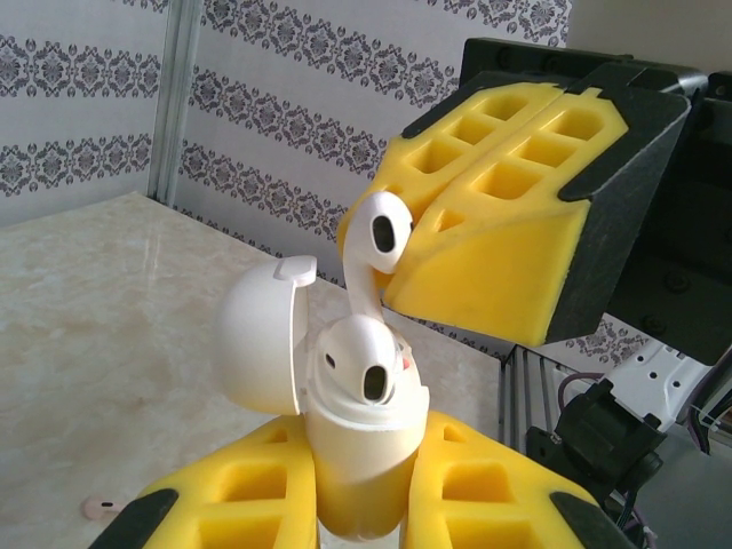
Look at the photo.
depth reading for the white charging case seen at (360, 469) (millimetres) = 71
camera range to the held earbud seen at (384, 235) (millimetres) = 83
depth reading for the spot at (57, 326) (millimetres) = 481
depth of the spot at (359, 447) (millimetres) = 69
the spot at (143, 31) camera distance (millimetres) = 700
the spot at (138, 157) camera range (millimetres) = 808
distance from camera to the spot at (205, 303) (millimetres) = 603
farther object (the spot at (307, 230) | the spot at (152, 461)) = spot at (307, 230)
